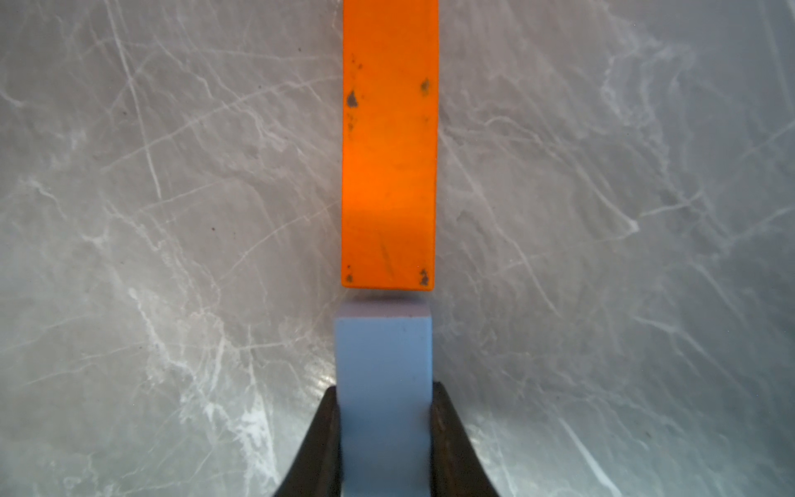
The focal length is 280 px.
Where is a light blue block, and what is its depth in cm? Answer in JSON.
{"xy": [382, 332], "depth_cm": 8.1}
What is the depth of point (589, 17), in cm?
9.1
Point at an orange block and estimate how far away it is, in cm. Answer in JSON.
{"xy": [390, 32], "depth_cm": 8.2}
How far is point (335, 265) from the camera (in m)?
0.10
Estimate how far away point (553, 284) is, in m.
0.10
